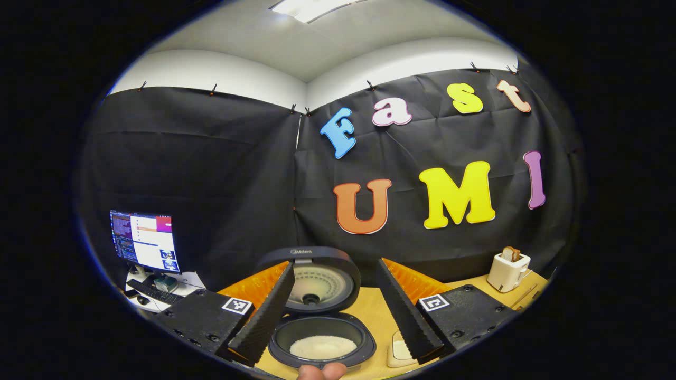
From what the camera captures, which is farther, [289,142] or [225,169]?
[289,142]

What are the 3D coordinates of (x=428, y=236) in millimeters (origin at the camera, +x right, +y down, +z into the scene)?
(390, 216, 610)

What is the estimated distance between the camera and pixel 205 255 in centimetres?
65.1

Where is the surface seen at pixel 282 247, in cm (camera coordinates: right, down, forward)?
(-32.1, 37.7, 90.5)

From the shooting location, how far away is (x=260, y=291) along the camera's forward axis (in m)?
0.085

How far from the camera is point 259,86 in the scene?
1.174 meters

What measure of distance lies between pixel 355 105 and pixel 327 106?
220mm

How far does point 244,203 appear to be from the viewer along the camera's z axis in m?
0.830

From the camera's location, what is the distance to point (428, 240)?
0.608 meters

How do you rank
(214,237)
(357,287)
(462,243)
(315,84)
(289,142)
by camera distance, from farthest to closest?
(315,84), (289,142), (214,237), (462,243), (357,287)

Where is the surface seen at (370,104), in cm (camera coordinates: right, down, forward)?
(19.8, -57.2, 84.1)

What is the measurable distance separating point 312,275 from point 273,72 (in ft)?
6.770

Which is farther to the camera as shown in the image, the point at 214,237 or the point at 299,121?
the point at 299,121

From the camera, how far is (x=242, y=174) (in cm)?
82.8

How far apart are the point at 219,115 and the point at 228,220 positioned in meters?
0.685

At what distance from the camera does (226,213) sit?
75.8 centimetres

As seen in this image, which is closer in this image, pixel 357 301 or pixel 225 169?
pixel 357 301

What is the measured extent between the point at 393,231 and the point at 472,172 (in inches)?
18.02

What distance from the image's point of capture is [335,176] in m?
0.911

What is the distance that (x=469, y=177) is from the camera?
51.9 centimetres

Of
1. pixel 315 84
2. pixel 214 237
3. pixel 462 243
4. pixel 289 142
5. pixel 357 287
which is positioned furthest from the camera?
pixel 315 84

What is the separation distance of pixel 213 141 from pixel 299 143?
0.582 metres

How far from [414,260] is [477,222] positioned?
13.05 inches
